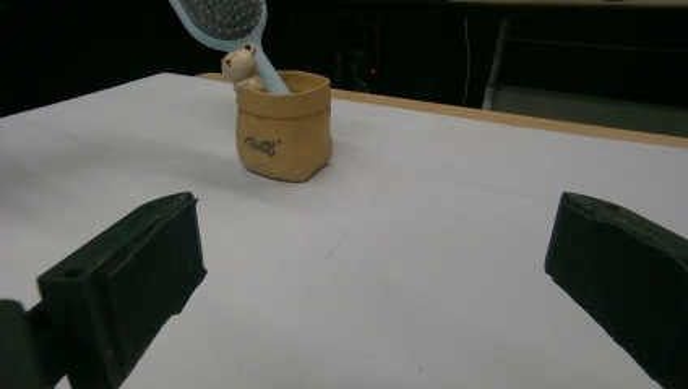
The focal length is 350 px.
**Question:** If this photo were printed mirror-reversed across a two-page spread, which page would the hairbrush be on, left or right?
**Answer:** right

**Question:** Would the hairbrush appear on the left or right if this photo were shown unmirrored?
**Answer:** left

